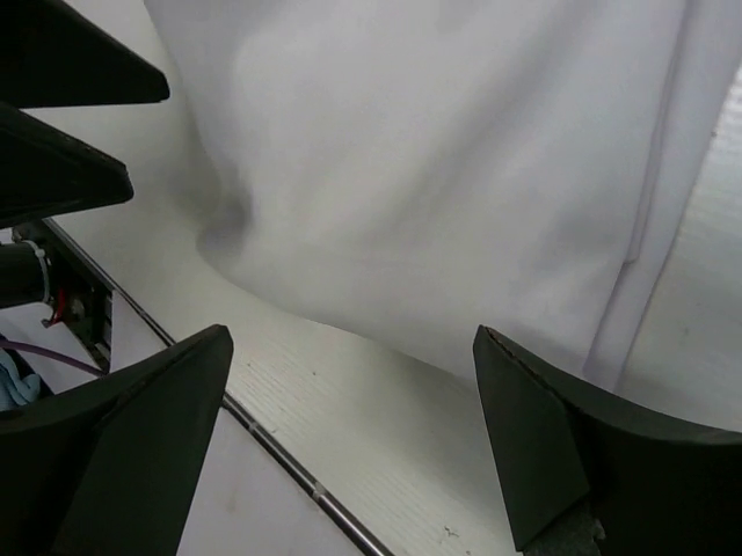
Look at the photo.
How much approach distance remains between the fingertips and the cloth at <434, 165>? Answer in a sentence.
Depth-wise, along the approach, the cloth at <434, 165> lies in front of the fingers by 3.2 inches.

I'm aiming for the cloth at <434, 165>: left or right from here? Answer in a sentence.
The cloth at <434, 165> lies to the gripper's right.

